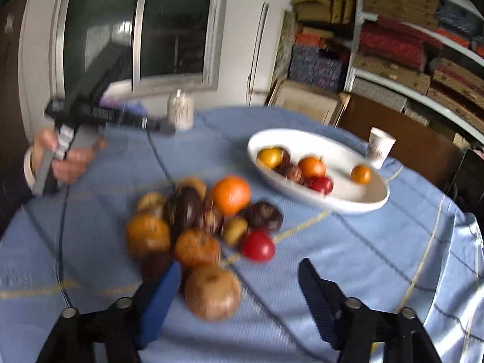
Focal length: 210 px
Q: If the rule is 'grab the paper cup at <381, 142> unless it is closer to the camera than the red tomato at <258, 245>', should the paper cup at <381, 142> be grabbed?
A: yes
Q: If a fog effect that thickens with distance were added to this image, which of the round brown fruit at <213, 292> or the paper cup at <381, 142> would stay more clearly visible?
A: the round brown fruit
Q: Working up from the photo's lower edge, would the can at <179, 103> be met later than the red tomato at <258, 245>?
A: yes
Q: In a mirrored, selfie-style preview of this shot, which way from the can at <179, 103> is the paper cup at <381, 142>: right or left?
A: left
